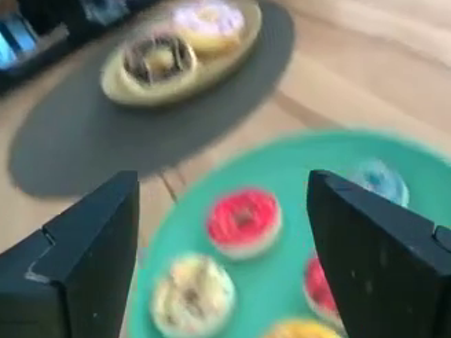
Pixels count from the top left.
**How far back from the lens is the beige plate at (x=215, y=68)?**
449 millimetres

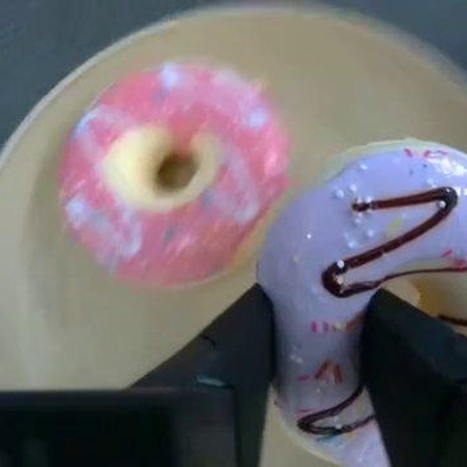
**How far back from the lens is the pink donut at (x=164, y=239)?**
130 millimetres

